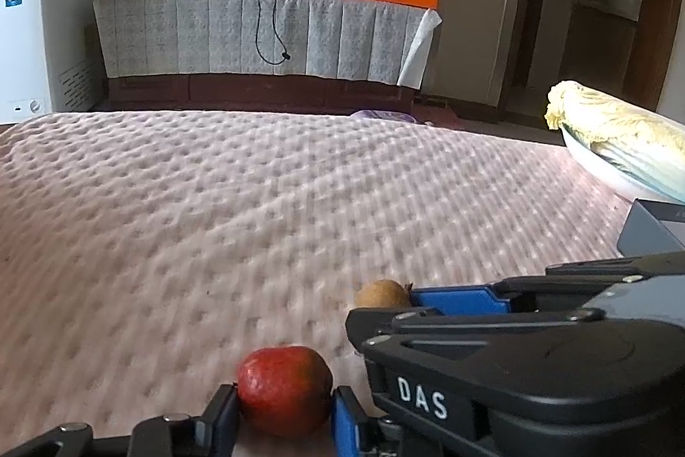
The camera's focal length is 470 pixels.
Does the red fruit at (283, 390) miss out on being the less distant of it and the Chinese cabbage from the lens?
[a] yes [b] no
[b] no

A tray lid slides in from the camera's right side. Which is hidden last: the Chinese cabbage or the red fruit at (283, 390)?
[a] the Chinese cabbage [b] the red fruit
[b] the red fruit

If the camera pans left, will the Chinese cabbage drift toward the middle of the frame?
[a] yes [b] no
[b] no

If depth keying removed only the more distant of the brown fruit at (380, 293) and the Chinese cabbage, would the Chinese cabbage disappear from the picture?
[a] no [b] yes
[b] yes

